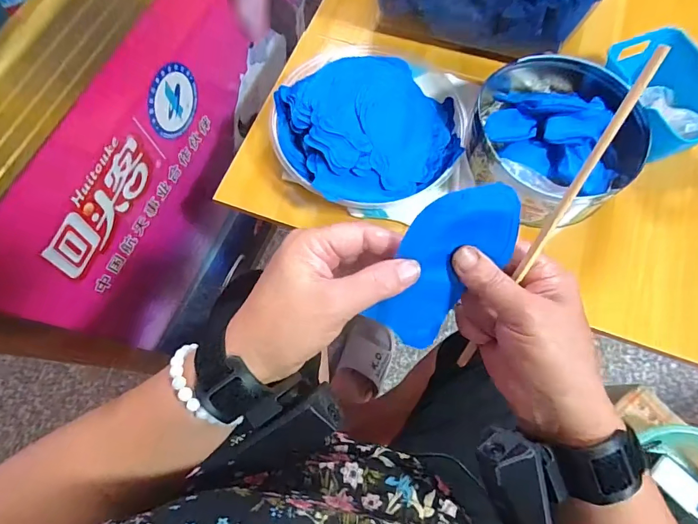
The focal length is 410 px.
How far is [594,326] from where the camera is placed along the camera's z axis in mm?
460

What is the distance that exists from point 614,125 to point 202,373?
261 millimetres

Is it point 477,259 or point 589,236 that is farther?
point 589,236

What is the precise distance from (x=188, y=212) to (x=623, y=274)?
0.593 metres

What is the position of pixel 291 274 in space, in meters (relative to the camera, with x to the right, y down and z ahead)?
(-0.034, 0.008, 0.238)

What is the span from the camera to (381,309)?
26.4 cm

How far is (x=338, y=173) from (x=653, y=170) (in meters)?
0.387

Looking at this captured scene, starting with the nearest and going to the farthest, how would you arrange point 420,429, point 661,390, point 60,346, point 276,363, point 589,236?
point 276,363 → point 589,236 → point 420,429 → point 60,346 → point 661,390

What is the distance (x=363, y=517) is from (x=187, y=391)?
0.124 metres

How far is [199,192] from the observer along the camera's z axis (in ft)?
2.068

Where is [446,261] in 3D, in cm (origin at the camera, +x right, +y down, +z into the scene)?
(6.2, -0.1, 26.0)

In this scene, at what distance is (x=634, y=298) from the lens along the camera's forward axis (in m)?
0.457

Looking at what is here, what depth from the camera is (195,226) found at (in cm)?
64.4

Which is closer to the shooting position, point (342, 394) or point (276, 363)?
point (276, 363)

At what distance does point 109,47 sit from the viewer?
0.377 metres

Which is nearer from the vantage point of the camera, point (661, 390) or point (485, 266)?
point (485, 266)

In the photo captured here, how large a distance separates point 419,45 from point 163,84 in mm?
344

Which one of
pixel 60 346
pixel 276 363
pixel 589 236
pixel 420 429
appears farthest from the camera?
pixel 60 346

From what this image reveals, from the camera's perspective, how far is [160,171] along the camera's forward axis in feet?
1.721

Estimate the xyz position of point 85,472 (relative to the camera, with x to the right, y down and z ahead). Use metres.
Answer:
(-0.155, 0.123, 0.238)

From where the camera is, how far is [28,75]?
31.5 cm

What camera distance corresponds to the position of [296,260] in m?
0.243

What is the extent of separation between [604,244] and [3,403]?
1155 millimetres
